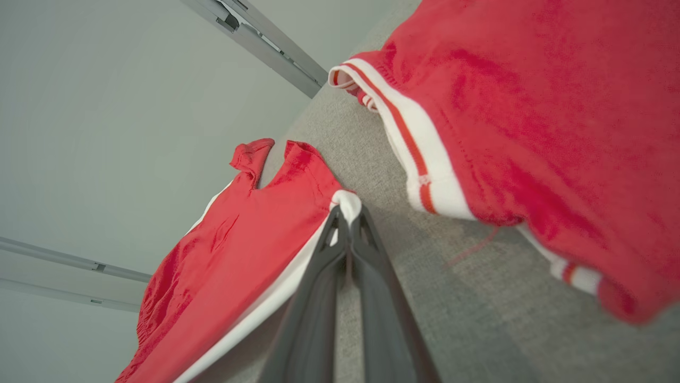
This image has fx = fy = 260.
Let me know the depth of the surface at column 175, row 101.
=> 56.3 cm
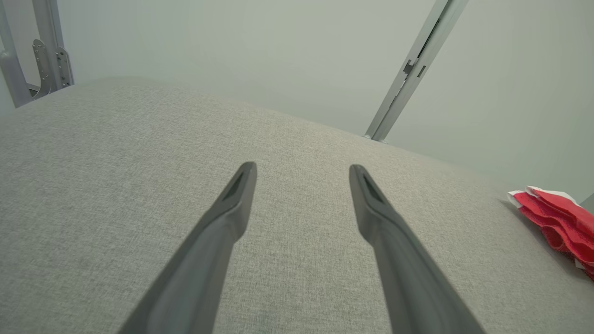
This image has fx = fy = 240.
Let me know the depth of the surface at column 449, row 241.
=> 26.5 cm
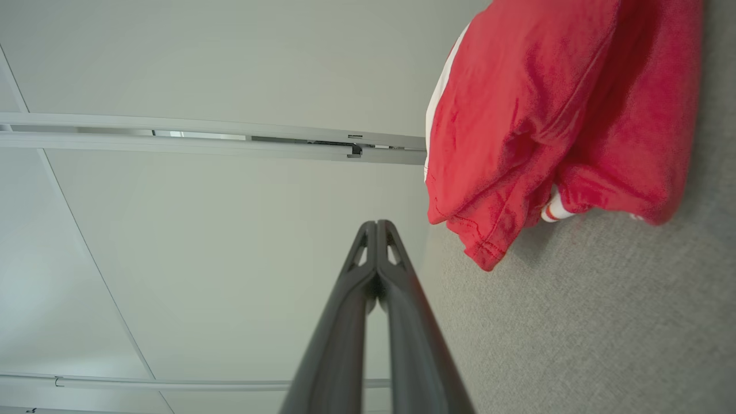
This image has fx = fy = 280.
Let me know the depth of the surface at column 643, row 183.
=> 10.7 cm
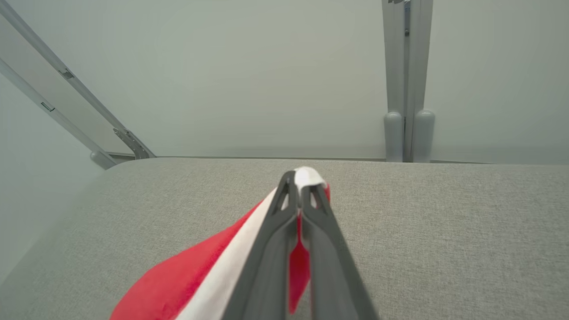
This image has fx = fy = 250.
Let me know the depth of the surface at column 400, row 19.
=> 38.8 cm
